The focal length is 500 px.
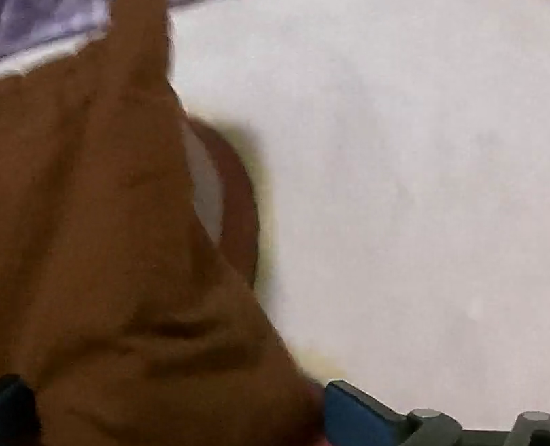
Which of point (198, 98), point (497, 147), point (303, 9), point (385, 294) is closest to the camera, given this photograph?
point (385, 294)

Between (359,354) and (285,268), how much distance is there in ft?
0.151

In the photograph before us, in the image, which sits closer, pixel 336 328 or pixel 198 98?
pixel 336 328

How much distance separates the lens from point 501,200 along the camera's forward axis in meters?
0.198

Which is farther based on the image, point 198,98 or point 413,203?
point 198,98

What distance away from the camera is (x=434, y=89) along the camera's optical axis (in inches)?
9.98

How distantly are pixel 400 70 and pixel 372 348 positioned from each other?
169 mm

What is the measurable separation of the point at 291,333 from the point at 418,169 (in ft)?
0.315

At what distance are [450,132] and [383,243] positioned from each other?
0.249ft

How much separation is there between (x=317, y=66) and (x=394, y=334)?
17.6cm

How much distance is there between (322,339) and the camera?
0.169 meters

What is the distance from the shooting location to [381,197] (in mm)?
210

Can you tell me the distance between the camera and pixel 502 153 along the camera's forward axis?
216mm

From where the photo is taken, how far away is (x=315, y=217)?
0.681ft

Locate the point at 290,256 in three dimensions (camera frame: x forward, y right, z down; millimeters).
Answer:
(195, 6, 13)

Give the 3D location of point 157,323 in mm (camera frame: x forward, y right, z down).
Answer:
(119, -28, 24)

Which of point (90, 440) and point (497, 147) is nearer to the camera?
point (90, 440)

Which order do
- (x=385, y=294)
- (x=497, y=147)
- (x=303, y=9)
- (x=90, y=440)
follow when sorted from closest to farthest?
(x=90, y=440) < (x=385, y=294) < (x=497, y=147) < (x=303, y=9)

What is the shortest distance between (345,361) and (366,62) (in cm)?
18.6

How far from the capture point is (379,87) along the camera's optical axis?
0.263 meters

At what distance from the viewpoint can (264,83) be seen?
28.2cm

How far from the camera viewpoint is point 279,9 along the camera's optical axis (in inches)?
13.72

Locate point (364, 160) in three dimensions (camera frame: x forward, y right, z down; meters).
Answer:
(0.227, 0.041, -0.028)
